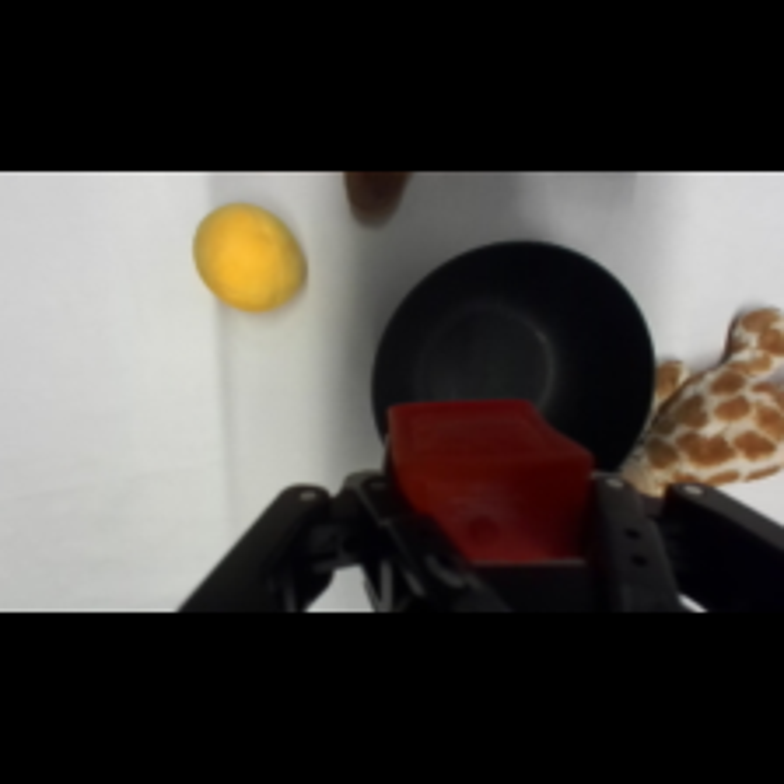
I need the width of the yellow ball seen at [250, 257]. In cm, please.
I'd put it at 6 centimetres.

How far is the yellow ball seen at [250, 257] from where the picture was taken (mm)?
Around 250 millimetres.

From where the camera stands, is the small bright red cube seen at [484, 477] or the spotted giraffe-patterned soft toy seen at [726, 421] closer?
That's the small bright red cube.

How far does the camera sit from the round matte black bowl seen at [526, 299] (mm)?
Somewhere near 297 millimetres.

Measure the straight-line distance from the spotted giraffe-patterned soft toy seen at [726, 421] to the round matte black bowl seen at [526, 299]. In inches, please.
6 inches

